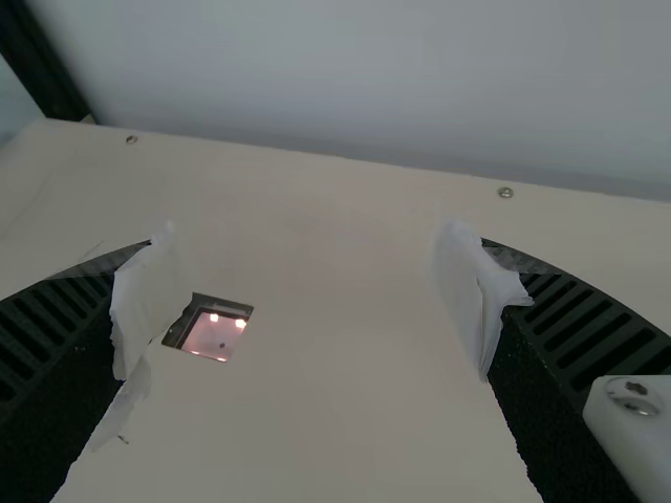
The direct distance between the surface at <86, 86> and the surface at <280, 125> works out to 28.0 cm.
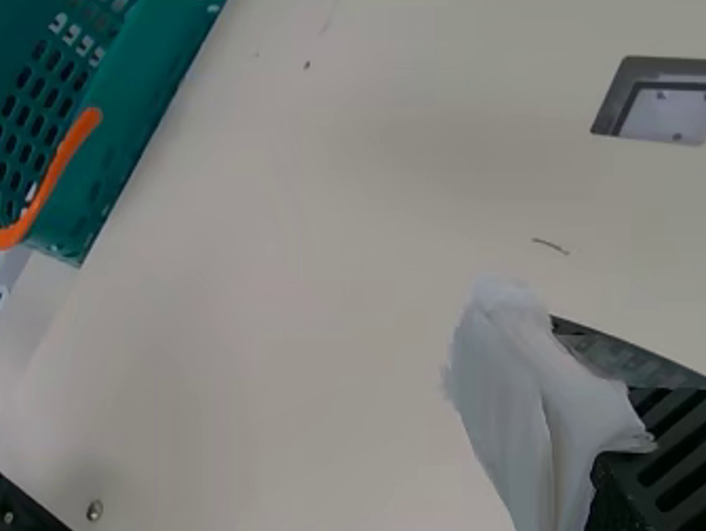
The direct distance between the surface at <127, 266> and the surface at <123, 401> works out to 11.5 cm.
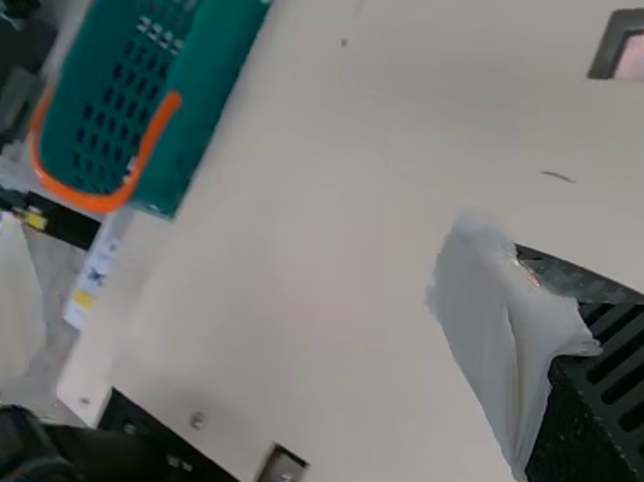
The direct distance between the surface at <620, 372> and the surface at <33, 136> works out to 84.4 cm.
